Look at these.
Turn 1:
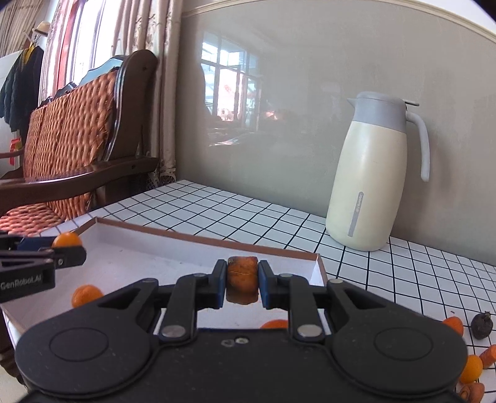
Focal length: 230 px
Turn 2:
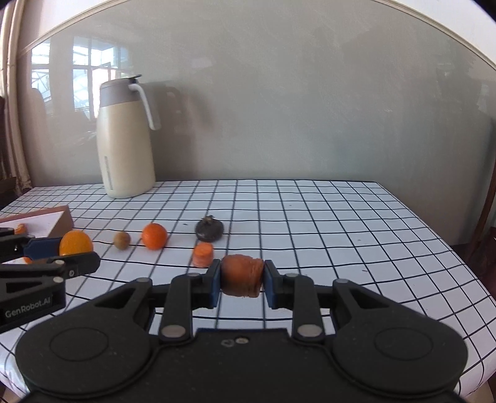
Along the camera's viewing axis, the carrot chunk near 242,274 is 126 mm out.
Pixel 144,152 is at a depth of 487 mm.
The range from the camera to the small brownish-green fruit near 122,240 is 316 mm.
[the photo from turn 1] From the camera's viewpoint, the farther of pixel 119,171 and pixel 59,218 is pixel 59,218.
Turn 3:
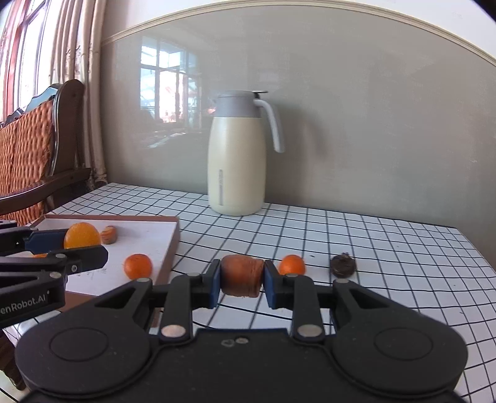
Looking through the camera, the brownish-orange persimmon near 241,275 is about 126 mm away.
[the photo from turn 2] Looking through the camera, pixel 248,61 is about 483 mm away.
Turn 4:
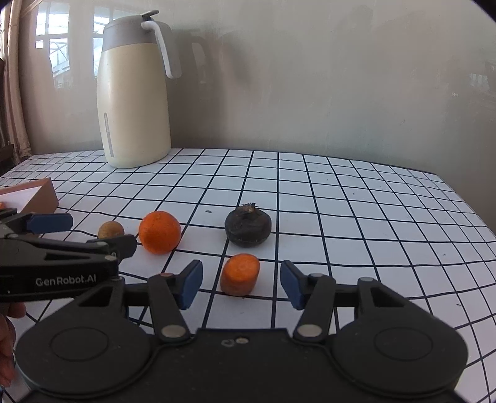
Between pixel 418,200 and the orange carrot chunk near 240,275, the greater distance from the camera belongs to pixel 418,200.
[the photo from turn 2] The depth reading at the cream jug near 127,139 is 446 mm.
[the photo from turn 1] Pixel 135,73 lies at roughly 530 mm from the camera.
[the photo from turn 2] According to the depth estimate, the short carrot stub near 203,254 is 285 mm from the camera.
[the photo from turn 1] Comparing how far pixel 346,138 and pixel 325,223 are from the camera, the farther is pixel 325,223.
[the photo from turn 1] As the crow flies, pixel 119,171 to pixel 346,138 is 533 mm.
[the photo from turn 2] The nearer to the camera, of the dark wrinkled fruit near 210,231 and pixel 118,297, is pixel 118,297.
